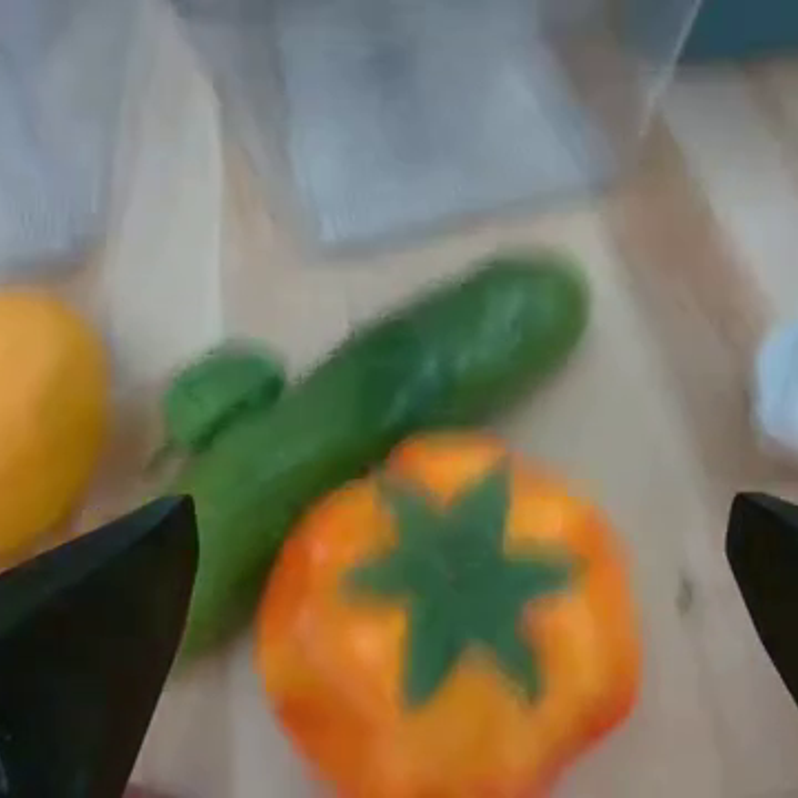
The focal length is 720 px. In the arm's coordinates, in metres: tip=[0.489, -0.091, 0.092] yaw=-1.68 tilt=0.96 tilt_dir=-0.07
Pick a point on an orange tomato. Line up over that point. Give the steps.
Orange tomato: at (453, 621)
Where the gripper would land: (461, 598)
Offset right in the image ≈ -0.003 m
Offset up in the image ≈ -0.004 m
Image right, in the arm's axes = (cos(yaw), sin(yaw)) = (cos(-1.68), sin(-1.68)) = (-0.109, -0.994)
Image up, in the arm's axes = (-sin(yaw), cos(yaw)) = (0.994, -0.109)
Move = offset right × image right + offset up × image up = -0.003 × (-0.109, -0.994) + (-0.004) × (0.994, -0.109) = (-0.004, 0.003) m
Target = tip + move = (0.489, -0.091) + (-0.004, 0.003) = (0.485, -0.088) m
Distance to move = √((-0.004)² + 0.003²) = 0.005 m
Lined up before moving (within 0.02 m)? 0.005 < 0.02, so yes
